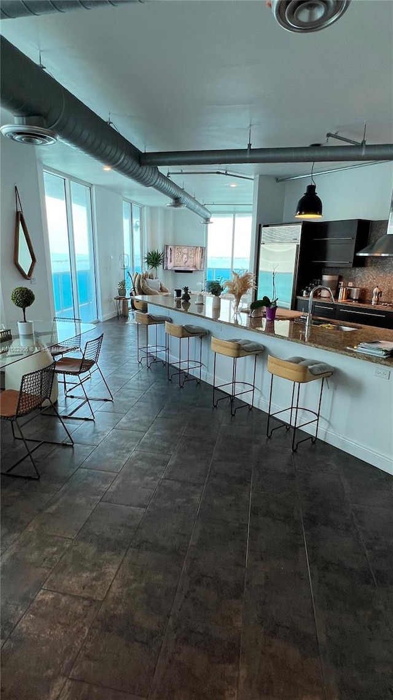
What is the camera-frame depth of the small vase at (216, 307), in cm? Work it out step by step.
Edges: (216, 295), (215, 320)
Physical size parallel to the image plane ~ 32.9 cm
Apparent size = sqrt((216 - 215)**2 + (320 - 295)**2) = 25 px
Focal length ~ 360 px
Distance from the camera = focal length * physical size / apparent size = 360 * 32.9 / 25 = 473.8 cm
